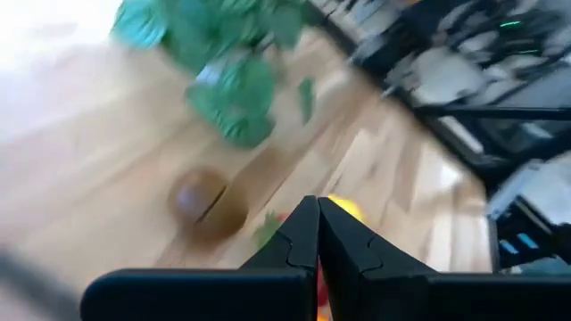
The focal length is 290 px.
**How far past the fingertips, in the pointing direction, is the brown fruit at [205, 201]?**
Roughly 10.5 centimetres.

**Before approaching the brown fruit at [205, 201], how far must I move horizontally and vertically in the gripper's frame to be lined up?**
Go 7.4 centimetres to the left and 4.9 centimetres down.

